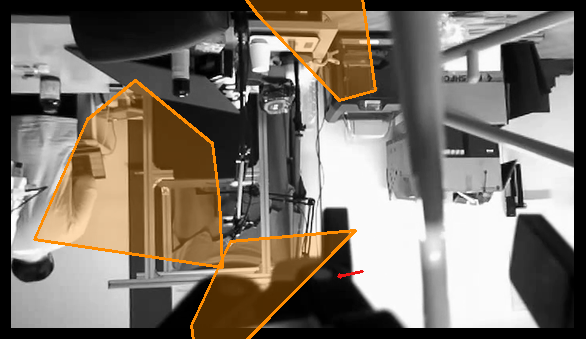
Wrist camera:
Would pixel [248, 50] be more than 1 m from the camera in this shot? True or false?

true

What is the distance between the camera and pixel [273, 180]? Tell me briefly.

Looking through the camera, pixel [273, 180] is about 3.87 m away.

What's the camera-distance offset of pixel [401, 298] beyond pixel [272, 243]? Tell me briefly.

From the camera, pixel [401, 298] is more distant than pixel [272, 243] by 0.86 m.

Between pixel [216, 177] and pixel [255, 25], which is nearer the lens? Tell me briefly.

Between pixel [255, 25] and pixel [216, 177], the one closer to the camera is pixel [255, 25].

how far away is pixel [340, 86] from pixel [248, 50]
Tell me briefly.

Going straight from pixel [248, 50] to pixel [340, 86] covers 2.48 m.

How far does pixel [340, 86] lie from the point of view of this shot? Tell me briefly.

Pixel [340, 86] appears at a camera distance of 4.22 m.

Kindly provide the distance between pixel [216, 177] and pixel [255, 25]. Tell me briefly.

The direct distance between pixel [216, 177] and pixel [255, 25] works out to 1.19 m.

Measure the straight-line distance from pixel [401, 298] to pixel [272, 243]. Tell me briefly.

distance from pixel [401, 298] to pixel [272, 243] is roughly 1.46 m

